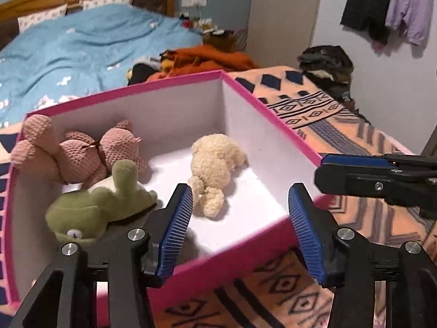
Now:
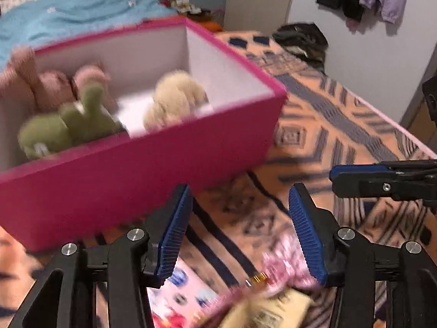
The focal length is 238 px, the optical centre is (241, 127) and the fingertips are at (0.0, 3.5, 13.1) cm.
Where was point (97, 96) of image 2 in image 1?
[130, 175]
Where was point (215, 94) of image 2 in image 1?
[256, 159]
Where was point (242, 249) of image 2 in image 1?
[288, 327]
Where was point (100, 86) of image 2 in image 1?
[133, 163]
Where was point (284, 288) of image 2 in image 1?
out of view
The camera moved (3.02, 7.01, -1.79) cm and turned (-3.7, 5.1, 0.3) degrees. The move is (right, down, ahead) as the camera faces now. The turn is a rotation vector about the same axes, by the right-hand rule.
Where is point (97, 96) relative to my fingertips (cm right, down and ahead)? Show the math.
Same point in image 1: (130, 175)
Lens distortion: too large to triangulate
Depth by eye: about 22.8 cm
Right of the camera: about -16.0 cm
Down from the camera: about -3.5 cm
From the fingertips = (right, down, depth) - fingertips = (-16.0, -3.5, 22.8) - (0.0, 3.5, 13.1) = (-16.0, -7.0, 9.7) cm
Between the fingers? no
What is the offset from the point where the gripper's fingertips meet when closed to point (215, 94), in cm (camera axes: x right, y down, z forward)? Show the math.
Same point in image 1: (256, 159)
Lens distortion: small
Without the rotation = (256, 159) rotated by (3.7, -5.1, -0.3) degrees = (235, 143)
Shift in y = 143 - 94 = 49 px
Pixels from centre = 143 - 127 = 16 px
Depth = (focal length * move down - pixels from centre * move ahead) / shift = (238 * 7.01 - 16 * (-1.79)) / 49 = (1668.38 - (-28.64)) / 49 = 1697.02 / 49 = 34.6 cm
Right of the camera = (x - centre x) * depth / focal length = (215 - 241) * 34.6 / 238 = -3.8 cm
Down from the camera = (y - centre y) * depth / focal length = (94 - 127) * 34.6 / 238 = -4.8 cm
From the fingertips = (right, down, depth) - fingertips = (-3.8, -4.8, 34.6) - (0.0, 3.5, 13.1) = (-3.8, -8.3, 21.5) cm
Between the fingers? no
